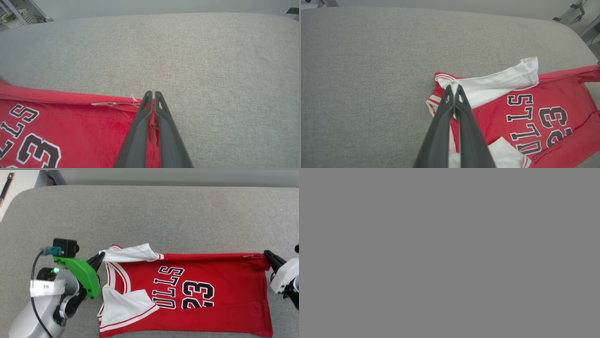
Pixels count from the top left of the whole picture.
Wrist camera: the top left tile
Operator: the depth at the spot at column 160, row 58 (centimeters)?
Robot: 20.6 cm
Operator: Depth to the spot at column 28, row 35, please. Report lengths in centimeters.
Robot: 33.0 cm
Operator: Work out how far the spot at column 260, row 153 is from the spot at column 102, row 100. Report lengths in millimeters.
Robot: 212 mm
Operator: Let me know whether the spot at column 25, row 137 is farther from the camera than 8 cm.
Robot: yes
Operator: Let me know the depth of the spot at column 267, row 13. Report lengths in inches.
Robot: 14.2 in
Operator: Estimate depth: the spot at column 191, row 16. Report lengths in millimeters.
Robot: 272 mm
